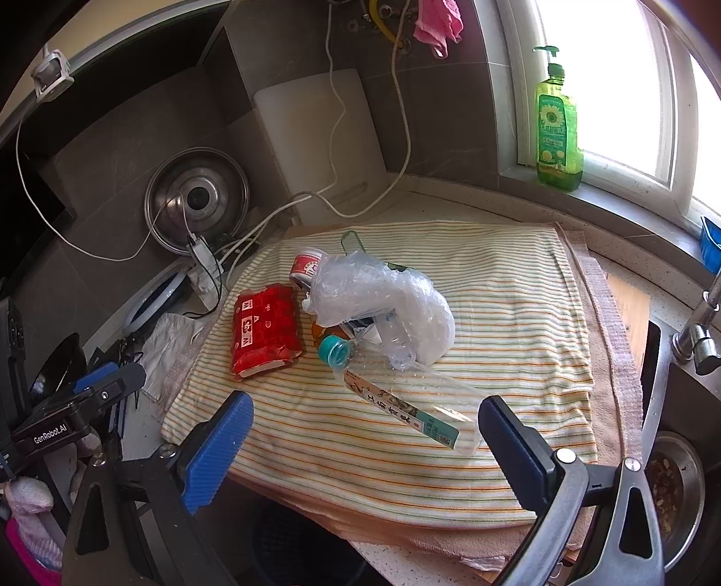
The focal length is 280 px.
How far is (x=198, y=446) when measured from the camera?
2.70 inches

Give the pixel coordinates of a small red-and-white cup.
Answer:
(306, 268)

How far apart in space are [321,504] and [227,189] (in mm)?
753

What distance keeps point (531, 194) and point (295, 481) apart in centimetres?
60.4

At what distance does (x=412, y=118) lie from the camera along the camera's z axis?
1.807 feet

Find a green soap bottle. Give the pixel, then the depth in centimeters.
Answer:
(557, 125), 33.1 centimeters

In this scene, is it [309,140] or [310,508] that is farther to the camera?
[309,140]

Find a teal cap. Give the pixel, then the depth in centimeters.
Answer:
(333, 351), 29.5 centimeters

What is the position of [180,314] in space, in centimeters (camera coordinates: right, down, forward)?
(-39.9, 4.2, 52.5)

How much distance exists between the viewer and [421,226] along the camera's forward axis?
51.5 cm

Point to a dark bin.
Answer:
(306, 547)

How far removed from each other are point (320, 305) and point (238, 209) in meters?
0.577

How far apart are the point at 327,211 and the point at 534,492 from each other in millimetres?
679

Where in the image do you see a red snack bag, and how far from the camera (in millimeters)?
[266, 333], 358 millimeters

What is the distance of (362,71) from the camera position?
53.8 centimetres

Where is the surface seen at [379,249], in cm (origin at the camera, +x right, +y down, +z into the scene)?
(3.3, -7.7, 49.1)

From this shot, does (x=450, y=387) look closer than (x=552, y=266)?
Yes

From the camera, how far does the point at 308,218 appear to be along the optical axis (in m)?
0.643

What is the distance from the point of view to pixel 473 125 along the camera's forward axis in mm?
456

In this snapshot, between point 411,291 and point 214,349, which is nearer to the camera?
point 411,291

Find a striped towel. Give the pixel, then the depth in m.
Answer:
(520,315), 0.300 m

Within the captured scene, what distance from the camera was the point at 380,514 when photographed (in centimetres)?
18.2

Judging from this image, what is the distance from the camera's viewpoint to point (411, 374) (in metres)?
0.284
